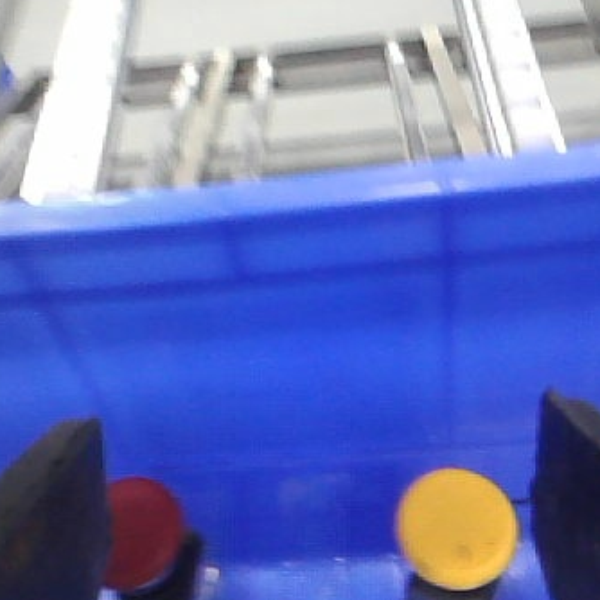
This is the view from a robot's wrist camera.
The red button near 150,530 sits 11.8 inches from the camera.
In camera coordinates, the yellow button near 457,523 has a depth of 11.3 inches.
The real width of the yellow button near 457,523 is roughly 1.5 inches.
